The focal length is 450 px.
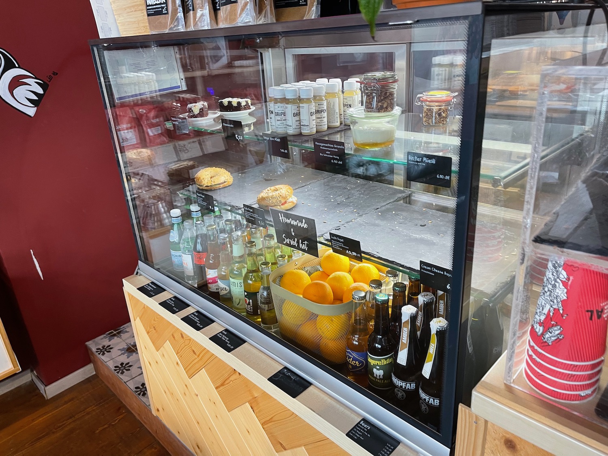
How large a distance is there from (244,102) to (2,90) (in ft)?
4.39

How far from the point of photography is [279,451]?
1309 mm

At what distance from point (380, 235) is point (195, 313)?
2.58 ft

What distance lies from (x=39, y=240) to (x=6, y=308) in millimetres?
457

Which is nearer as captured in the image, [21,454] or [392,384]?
[392,384]

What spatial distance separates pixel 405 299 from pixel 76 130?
2.03 m

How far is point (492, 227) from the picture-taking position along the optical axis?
2.72ft

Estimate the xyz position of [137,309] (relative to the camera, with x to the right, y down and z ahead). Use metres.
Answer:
(-0.69, 0.33, 1.86)

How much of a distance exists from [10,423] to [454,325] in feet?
8.28

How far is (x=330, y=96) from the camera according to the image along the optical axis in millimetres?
1310

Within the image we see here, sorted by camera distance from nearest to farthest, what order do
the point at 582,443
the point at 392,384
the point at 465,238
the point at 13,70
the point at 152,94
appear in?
the point at 582,443, the point at 465,238, the point at 392,384, the point at 152,94, the point at 13,70

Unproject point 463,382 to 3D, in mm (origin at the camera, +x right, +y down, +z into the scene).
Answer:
(313, 302, 886)

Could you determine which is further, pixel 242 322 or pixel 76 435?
pixel 76 435

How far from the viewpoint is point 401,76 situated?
1129 mm

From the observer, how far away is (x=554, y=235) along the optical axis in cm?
60

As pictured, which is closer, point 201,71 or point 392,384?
point 392,384

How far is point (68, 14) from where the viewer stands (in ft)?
7.36

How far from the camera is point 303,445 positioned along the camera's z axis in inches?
47.4

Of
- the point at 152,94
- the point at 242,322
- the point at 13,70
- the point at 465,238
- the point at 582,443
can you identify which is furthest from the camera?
the point at 13,70

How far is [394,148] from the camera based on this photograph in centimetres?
108

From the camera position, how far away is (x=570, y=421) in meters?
0.65

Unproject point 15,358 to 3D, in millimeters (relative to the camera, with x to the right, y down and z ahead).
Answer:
(-1593, 719, 2504)

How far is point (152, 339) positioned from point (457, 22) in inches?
63.4
